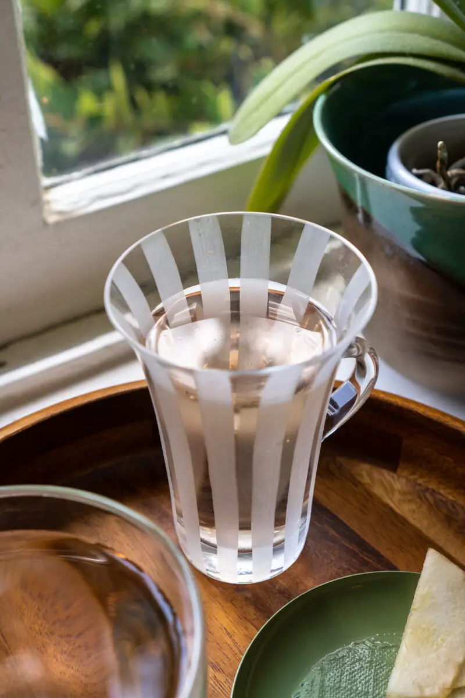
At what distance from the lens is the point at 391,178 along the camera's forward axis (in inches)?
17.4

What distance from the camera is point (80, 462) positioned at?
435 millimetres

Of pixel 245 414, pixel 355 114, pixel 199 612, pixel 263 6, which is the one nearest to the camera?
pixel 199 612

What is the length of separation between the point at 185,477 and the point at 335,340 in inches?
3.8

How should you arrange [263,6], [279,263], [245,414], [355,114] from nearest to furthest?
[245,414], [279,263], [355,114], [263,6]

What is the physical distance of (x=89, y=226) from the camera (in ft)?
1.75

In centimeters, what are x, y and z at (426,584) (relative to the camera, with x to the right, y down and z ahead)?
(9, 11, 35)

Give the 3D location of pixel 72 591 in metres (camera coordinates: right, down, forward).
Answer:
(-0.07, 0.11, 0.34)

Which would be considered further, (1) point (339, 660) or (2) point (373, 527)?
(2) point (373, 527)

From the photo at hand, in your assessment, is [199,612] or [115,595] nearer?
[199,612]

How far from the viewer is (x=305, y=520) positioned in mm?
381

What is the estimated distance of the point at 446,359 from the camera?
44 centimetres

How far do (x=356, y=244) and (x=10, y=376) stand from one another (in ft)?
0.79

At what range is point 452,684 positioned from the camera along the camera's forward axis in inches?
12.5

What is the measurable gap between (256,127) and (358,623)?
0.92 ft

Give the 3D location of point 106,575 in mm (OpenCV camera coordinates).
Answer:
(-57, 102, 344)

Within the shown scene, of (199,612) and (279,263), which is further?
(279,263)

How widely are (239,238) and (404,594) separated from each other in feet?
0.62

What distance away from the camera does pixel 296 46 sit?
622 millimetres

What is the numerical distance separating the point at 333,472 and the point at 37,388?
0.68ft

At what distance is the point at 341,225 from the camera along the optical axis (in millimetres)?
651

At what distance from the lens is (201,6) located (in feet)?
1.80

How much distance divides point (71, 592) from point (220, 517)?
2.9 inches
